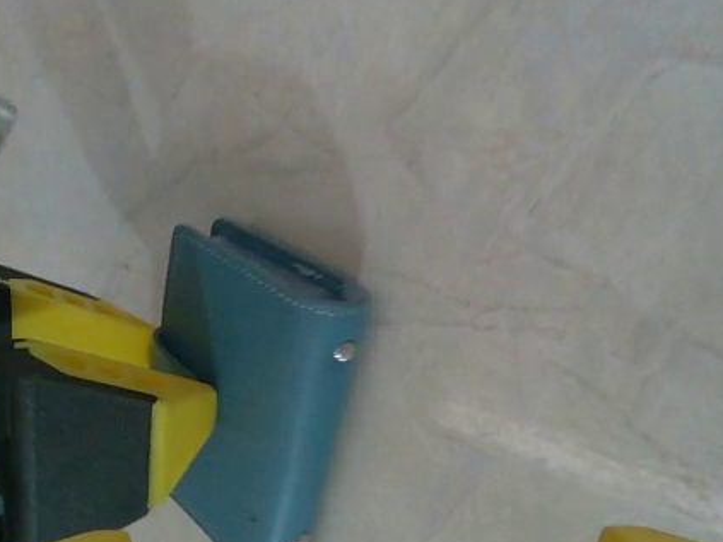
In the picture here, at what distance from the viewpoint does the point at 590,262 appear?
15.8 cm

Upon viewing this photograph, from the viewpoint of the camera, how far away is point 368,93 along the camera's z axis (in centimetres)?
19.6

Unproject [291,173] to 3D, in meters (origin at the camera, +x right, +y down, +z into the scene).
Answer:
(-0.023, -0.031, 0.220)

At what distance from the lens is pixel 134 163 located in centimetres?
27.9

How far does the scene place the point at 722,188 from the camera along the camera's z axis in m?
0.139

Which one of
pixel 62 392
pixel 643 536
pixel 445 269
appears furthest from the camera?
pixel 445 269

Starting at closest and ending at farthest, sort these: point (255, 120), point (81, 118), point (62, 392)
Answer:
point (62, 392) < point (255, 120) < point (81, 118)

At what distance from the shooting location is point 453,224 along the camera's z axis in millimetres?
182

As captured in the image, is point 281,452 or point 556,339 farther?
point 281,452

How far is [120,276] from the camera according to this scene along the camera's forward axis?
0.971ft

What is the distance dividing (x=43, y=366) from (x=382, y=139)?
110 millimetres

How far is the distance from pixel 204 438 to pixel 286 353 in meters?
0.044

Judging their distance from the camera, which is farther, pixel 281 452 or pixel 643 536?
pixel 281 452

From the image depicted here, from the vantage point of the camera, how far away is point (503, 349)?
0.576 ft

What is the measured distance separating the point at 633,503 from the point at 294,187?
13.4cm

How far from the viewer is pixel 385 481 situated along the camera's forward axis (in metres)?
0.207

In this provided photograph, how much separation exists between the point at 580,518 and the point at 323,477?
0.080m

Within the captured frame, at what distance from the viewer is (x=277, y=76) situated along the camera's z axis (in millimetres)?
219

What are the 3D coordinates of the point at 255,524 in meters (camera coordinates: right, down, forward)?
(-0.034, 0.082, 0.213)

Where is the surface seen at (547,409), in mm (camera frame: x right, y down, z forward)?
(47, 35, 169)

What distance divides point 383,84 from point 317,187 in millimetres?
39

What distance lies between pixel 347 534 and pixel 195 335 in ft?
0.274

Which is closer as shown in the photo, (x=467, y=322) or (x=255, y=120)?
(x=467, y=322)
